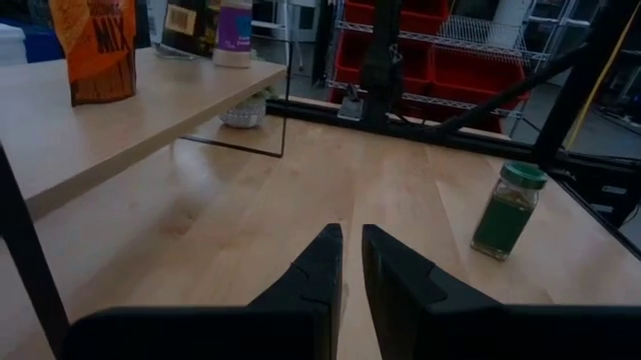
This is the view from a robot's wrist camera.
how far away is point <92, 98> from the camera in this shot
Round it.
The distance from the camera to point <92, 98> is 23 centimeters.
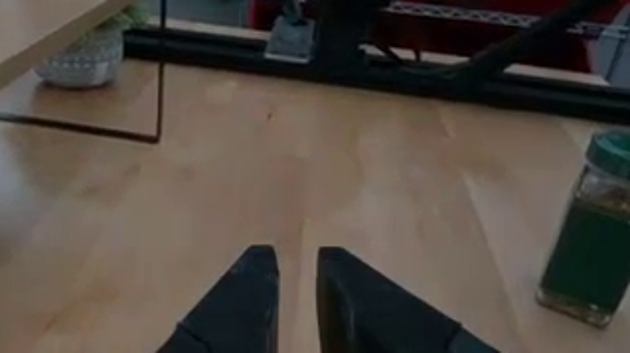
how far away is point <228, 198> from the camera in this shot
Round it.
The distance from the camera to point <228, 198> is 46 centimeters.
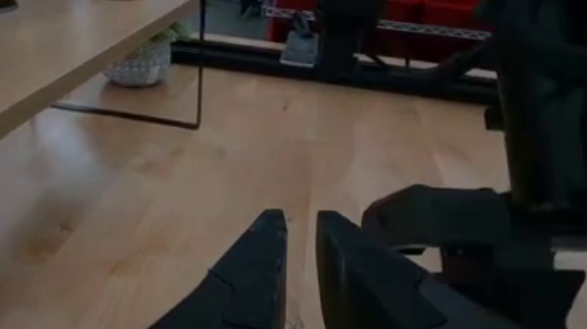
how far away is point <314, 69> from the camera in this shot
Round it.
The distance from the camera to point <314, 69> is 70 centimeters.
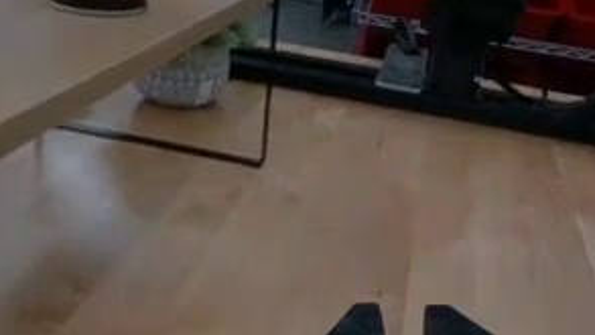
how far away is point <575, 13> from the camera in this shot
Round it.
The distance from the camera to point <575, 13> is 188 centimeters.
